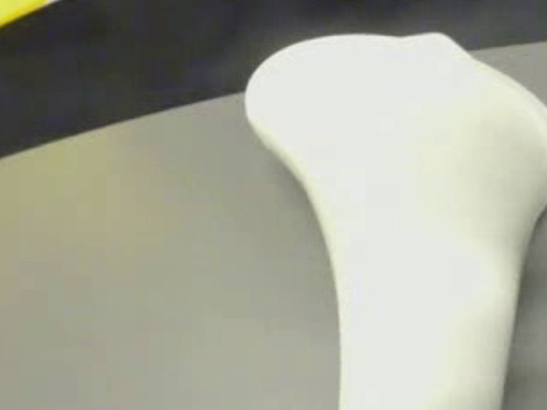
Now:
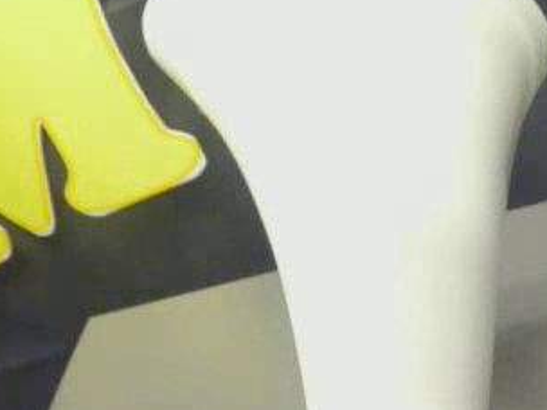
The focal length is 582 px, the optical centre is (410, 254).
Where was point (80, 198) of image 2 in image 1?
out of view
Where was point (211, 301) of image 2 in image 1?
[48, 159]
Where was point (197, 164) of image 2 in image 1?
out of view
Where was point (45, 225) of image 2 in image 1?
out of view
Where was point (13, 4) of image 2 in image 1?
out of view
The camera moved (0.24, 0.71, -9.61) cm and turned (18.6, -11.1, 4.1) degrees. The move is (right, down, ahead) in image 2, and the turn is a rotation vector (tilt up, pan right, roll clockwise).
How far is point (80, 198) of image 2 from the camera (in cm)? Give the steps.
Same point in image 1: out of view, so can't triangulate
Depth ~ 51.4 cm
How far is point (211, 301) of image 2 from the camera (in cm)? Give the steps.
Same point in image 1: (48, 159)
Lens distortion: too large to triangulate
Depth ~ 38.5 cm
